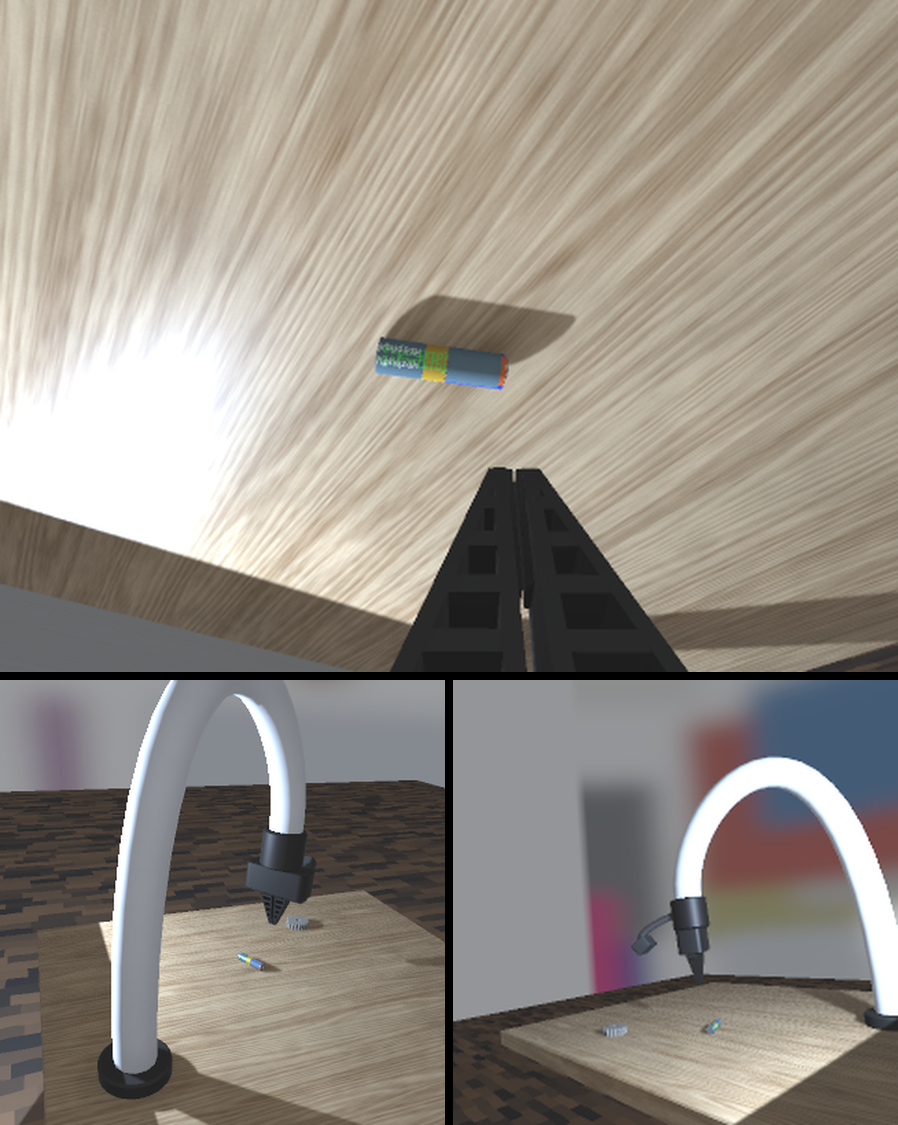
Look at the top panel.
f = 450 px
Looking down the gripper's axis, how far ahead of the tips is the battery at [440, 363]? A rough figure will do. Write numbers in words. Seven centimetres
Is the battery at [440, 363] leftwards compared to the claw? Yep
